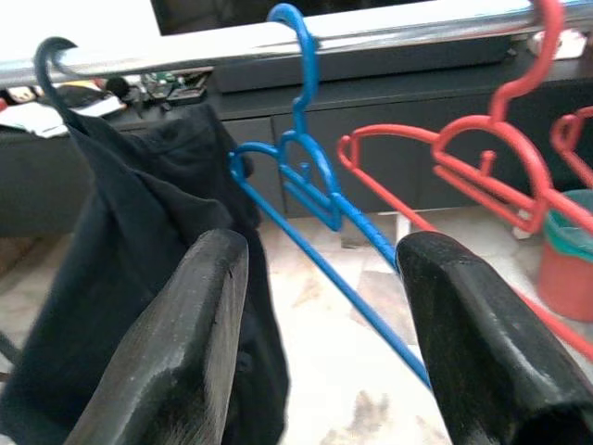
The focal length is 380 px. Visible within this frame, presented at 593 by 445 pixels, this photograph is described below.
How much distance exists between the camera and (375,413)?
2.746 ft

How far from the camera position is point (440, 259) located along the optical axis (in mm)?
77

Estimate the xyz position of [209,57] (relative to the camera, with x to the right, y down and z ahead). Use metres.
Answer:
(-0.058, -0.106, 0.247)

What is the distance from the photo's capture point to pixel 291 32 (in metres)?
0.226

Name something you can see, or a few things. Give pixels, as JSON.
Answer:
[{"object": "black hanger", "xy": [41, 67]}]

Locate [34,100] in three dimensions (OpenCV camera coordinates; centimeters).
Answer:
(-77.4, -34.9, 110.5)

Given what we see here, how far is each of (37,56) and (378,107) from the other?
0.727 meters

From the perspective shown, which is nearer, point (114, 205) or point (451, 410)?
point (451, 410)

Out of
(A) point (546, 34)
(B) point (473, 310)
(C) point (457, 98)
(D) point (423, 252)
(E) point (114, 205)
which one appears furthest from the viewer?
(C) point (457, 98)

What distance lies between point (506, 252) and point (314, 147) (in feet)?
3.669

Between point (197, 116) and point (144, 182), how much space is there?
0.094m

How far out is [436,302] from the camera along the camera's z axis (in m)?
0.077

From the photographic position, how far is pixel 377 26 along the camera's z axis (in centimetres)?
21.8

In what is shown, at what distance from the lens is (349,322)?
3.388 feet

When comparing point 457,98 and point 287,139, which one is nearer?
point 287,139

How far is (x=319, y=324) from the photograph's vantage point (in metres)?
1.038

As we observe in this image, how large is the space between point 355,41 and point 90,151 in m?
0.184

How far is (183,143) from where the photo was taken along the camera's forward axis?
1.045 ft
